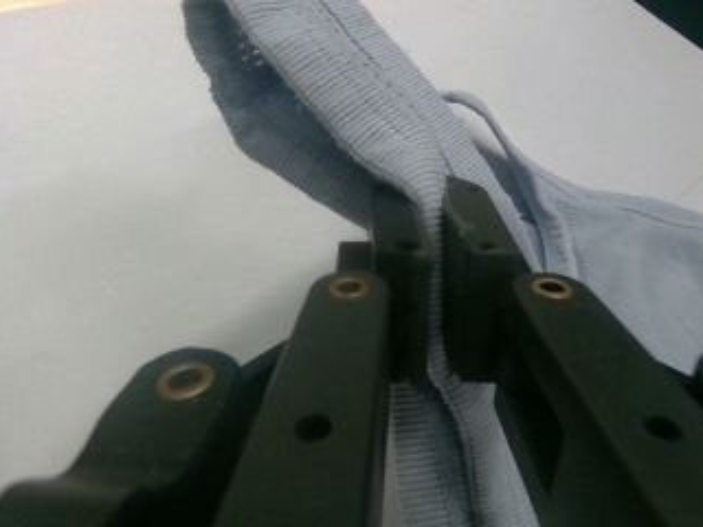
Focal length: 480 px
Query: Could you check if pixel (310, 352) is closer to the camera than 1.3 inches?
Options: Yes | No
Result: No
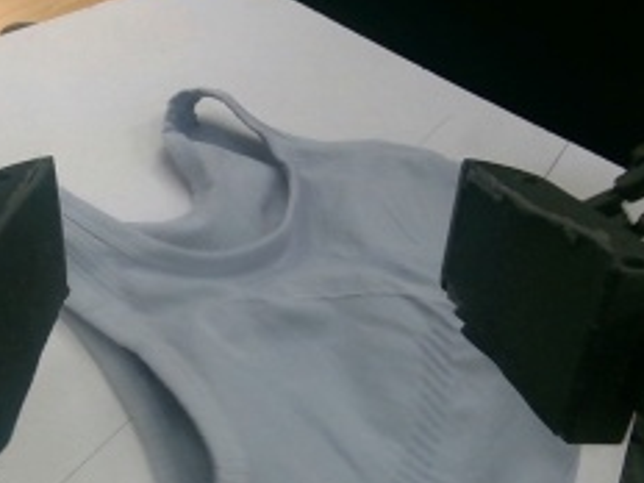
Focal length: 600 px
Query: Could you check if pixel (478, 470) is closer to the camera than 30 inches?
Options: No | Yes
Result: Yes
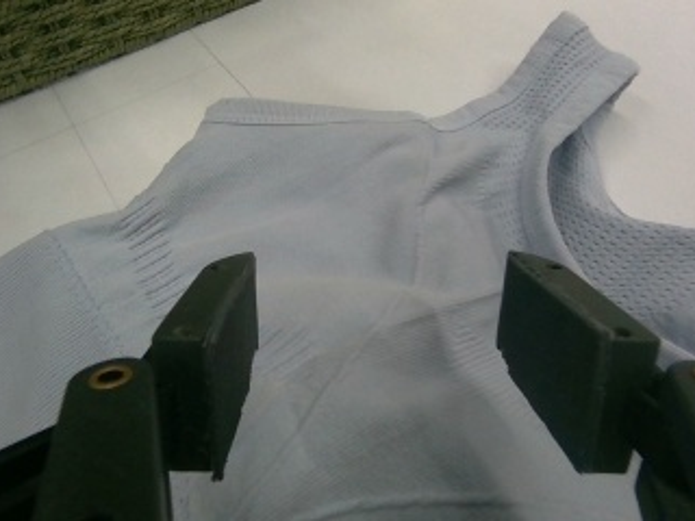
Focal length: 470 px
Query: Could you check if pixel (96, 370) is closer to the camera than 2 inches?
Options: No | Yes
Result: No
